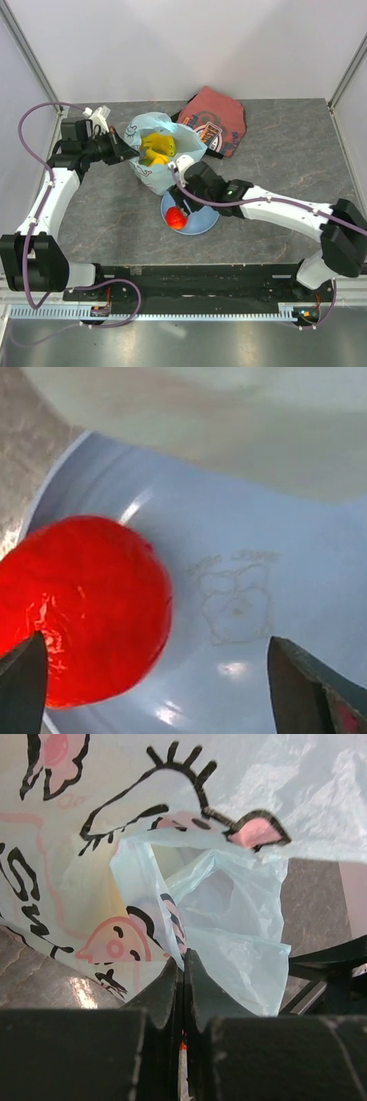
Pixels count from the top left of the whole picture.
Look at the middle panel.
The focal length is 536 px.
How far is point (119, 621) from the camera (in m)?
0.196
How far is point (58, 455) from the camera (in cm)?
26.0
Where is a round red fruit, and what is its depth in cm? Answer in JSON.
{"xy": [78, 610], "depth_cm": 19.2}
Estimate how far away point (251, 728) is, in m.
0.255
